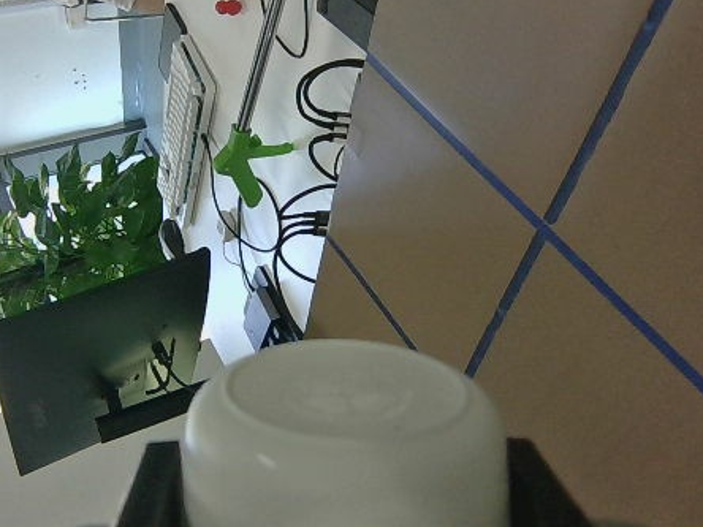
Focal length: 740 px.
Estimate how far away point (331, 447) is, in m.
0.112
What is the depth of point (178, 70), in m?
1.275
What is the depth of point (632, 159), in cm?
45.3
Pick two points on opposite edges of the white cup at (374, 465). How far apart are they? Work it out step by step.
Real size ≈ 5.5 cm
Endpoints: (182, 465), (505, 465)
Size in the image = 505 − 182 = 323 px
